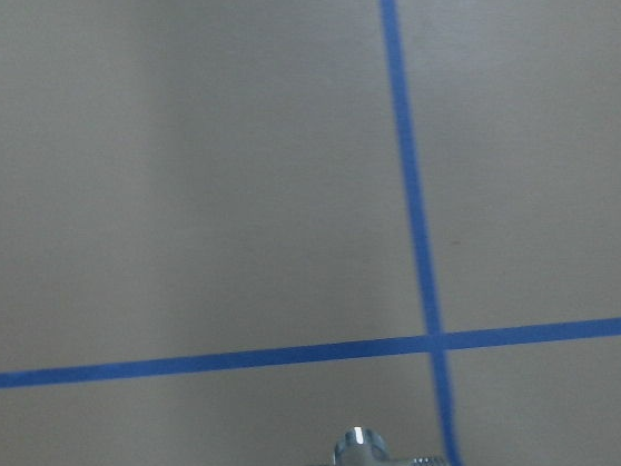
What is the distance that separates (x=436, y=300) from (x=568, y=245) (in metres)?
0.08

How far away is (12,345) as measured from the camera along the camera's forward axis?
0.36m

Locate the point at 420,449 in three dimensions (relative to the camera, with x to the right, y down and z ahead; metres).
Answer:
(0.067, 0.133, 0.317)

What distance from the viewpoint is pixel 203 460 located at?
1.118 feet

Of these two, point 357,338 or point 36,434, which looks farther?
point 36,434

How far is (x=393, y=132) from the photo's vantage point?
0.32m

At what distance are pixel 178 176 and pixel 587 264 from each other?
26.2 cm

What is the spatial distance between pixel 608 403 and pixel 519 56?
0.21 metres

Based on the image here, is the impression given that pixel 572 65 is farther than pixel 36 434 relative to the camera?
No

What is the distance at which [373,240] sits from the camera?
0.32 meters

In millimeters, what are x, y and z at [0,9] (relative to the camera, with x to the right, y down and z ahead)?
(-220, -159, 366)

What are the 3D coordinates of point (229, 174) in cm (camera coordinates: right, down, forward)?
(-5.3, -3.9, 34.0)

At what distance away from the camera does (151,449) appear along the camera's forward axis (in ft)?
1.14

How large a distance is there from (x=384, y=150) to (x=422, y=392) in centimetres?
15.1

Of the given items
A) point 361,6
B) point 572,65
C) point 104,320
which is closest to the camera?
point 572,65

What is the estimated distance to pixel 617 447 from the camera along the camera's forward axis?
0.977ft

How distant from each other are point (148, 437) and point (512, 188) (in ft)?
0.93

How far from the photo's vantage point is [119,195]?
0.35 meters

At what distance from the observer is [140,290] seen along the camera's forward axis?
34.9 cm

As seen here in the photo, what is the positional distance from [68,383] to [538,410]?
0.30 metres

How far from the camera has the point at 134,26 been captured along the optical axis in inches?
13.78

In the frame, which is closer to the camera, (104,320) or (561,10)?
(561,10)

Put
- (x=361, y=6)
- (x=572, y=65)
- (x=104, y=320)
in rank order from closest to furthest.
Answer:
1. (x=572, y=65)
2. (x=361, y=6)
3. (x=104, y=320)
